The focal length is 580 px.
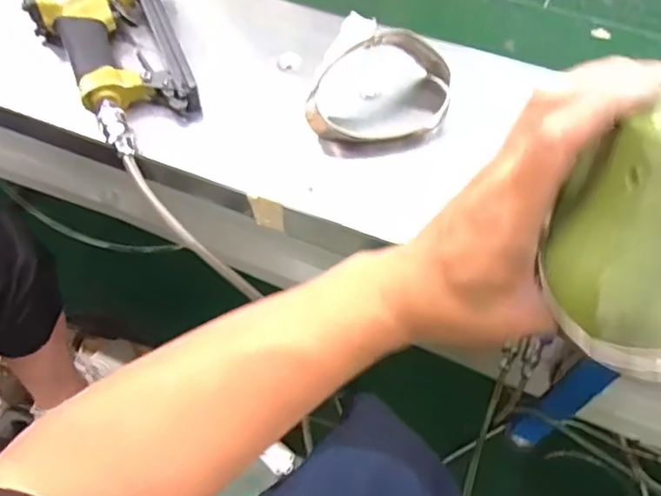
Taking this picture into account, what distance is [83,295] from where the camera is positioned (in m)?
1.231

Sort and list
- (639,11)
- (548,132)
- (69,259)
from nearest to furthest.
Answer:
(548,132), (639,11), (69,259)

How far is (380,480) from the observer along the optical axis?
0.545 meters

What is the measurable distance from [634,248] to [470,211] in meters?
0.081

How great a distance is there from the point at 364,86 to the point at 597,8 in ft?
1.103

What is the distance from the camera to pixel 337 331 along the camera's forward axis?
0.970 ft

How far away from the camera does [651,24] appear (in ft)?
2.229

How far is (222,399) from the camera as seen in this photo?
28.8 centimetres

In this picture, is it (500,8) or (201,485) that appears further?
(500,8)

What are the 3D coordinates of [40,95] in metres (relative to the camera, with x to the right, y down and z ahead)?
(-0.442, -0.233, 0.888)

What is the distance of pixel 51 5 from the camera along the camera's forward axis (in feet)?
1.881

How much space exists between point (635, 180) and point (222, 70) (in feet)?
1.526

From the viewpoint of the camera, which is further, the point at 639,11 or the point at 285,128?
the point at 639,11

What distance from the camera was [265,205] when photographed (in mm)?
504

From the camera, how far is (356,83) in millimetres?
554

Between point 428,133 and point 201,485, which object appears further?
point 428,133

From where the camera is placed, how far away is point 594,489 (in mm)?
1027

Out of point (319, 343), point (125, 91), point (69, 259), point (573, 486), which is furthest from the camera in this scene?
point (69, 259)

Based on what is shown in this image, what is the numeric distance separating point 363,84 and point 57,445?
0.406 m

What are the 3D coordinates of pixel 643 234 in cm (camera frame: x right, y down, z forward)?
(11.0, -0.5, 20.5)

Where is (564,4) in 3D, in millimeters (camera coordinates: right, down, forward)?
(278, -289, 693)

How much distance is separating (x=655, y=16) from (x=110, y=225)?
3.726 feet

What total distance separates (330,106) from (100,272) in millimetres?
885
